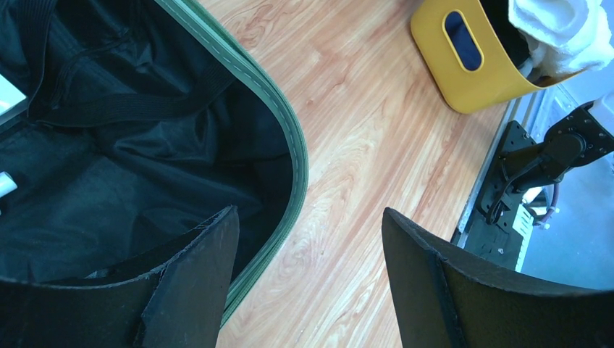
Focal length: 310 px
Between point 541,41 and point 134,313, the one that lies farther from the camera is point 541,41.
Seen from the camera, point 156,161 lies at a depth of 25.2cm.
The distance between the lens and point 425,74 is 48.0cm.
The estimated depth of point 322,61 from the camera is 40.0cm.
